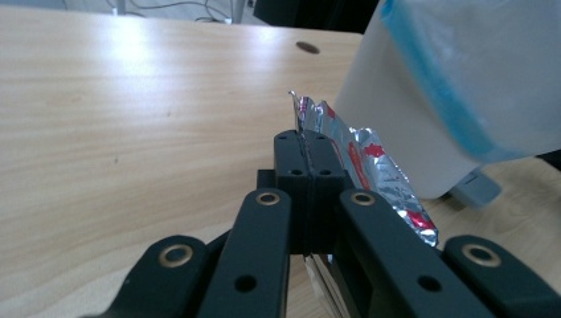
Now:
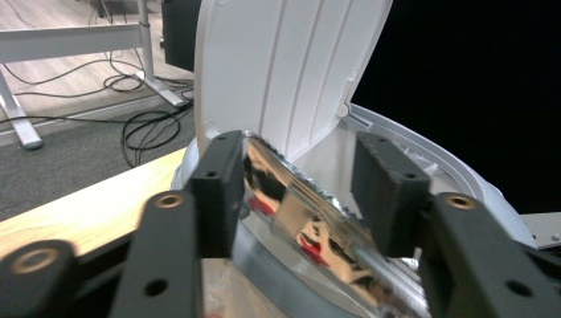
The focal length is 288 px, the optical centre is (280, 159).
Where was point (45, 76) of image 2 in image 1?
[149, 4]
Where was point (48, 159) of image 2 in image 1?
hidden
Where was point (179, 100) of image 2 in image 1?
hidden
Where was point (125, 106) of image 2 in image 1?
hidden
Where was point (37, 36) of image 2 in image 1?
out of view
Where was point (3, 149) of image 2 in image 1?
hidden
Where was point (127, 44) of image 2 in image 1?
out of view
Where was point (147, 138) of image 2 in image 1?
hidden
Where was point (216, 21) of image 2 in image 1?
out of view
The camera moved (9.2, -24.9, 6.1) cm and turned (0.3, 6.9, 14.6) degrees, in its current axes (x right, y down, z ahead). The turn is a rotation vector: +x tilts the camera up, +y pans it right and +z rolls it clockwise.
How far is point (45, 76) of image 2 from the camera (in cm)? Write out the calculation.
Match in image 1: (149, 4)
Lens distortion: small
Corrected for the turn = (149, 4) rotated by (-0.3, -6.9, -14.6) degrees = (67, 40)
Disparity in y = 40 - 76 = -36 px
Pixels from centre = 40 - 159 = -119 px
Depth = (focal length * move down - pixels from centre * move ahead) / disparity = (288 * (-24.9) - (-119) * 6.1) / (-36) = (-7171.2 - (-725.9)) / (-36) = -6445.3 / (-36) = 179.0 cm
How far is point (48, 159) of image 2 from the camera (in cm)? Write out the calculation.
Match in image 1: hidden, so can't triangulate
Depth: about 126.5 cm
